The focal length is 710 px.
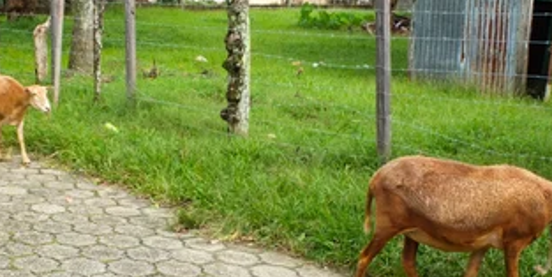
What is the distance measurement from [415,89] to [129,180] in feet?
20.4

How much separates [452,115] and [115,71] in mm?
5676

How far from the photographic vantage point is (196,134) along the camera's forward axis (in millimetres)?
6880

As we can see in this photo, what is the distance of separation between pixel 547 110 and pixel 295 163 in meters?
4.62

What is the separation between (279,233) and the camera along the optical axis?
4.76m

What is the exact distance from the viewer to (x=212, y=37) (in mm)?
18388

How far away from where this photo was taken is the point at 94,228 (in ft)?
15.9

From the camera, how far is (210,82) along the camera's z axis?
10.6 metres

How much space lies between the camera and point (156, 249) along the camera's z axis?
14.9 feet

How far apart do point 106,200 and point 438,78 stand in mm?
7729

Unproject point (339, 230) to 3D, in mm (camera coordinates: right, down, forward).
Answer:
(394, 578, 4588)

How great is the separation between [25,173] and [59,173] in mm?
291

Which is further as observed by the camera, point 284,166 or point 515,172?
point 284,166

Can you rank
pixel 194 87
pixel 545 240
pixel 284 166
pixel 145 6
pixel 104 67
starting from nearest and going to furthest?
pixel 545 240 → pixel 284 166 → pixel 194 87 → pixel 104 67 → pixel 145 6

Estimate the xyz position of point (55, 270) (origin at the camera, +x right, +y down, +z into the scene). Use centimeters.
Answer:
(-129, 78, 410)

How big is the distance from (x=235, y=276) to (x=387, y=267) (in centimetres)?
89

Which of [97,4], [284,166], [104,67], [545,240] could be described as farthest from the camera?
[104,67]

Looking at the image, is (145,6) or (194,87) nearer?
(194,87)

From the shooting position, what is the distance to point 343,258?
4.42m

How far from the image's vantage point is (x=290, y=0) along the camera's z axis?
117 feet

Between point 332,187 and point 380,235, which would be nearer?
point 380,235

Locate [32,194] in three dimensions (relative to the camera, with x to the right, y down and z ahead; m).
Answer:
(-1.93, 0.45, 5.49)

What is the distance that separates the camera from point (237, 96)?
658cm
